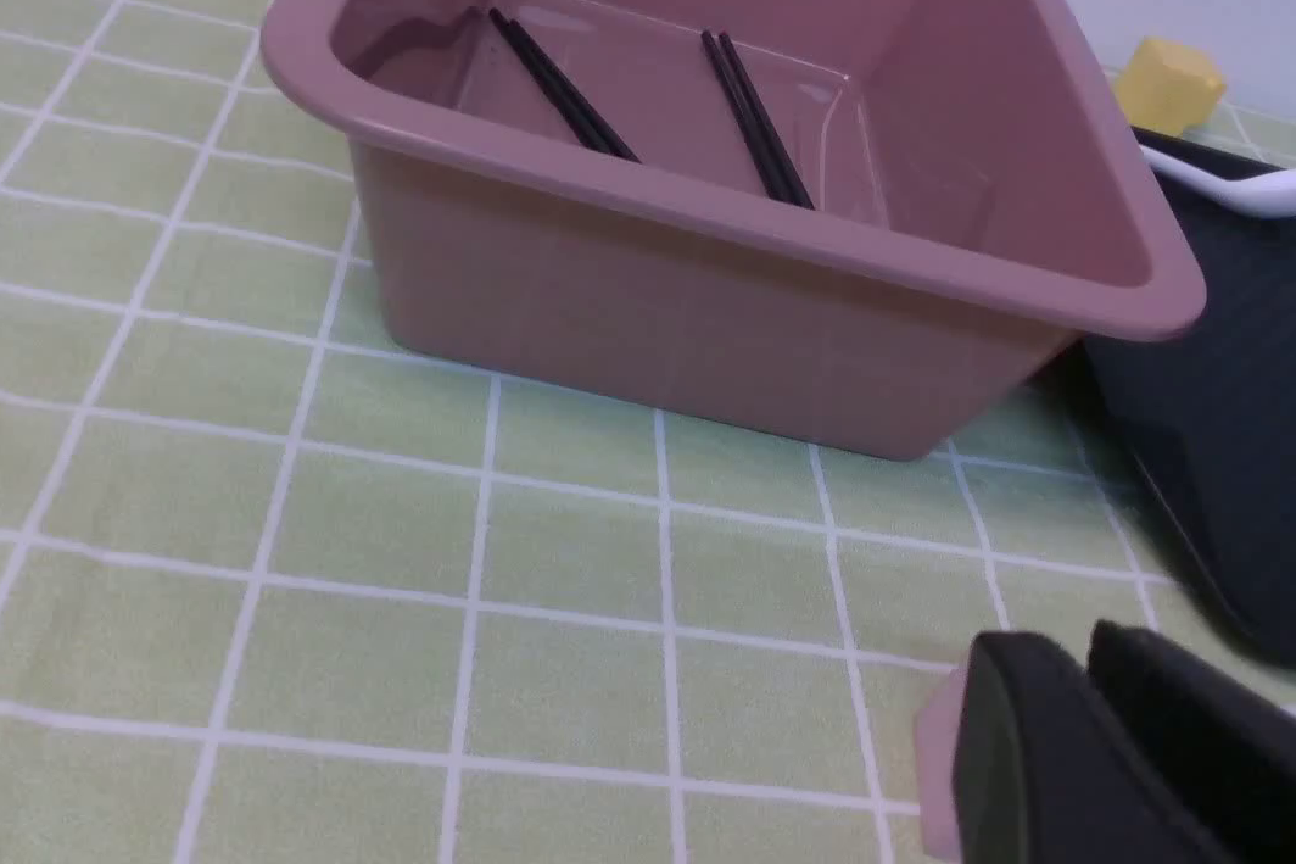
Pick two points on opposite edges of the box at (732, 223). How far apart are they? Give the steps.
Real size ≈ 21.2 cm
Endpoints: (366, 223), (1177, 223)
Size in pixels = 1177 - 366 = 811 px
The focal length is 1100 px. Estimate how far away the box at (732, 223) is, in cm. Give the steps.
Depth = focal length × real size / size in pixels = 1100 × 21.2 / 811 = 28.8 cm
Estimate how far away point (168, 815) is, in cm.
21.0
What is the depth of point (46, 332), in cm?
28.1
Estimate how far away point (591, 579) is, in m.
0.274
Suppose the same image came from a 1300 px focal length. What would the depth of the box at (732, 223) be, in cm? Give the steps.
Depth = focal length × real size / size in pixels = 1300 × 21.2 / 811 = 34.0 cm
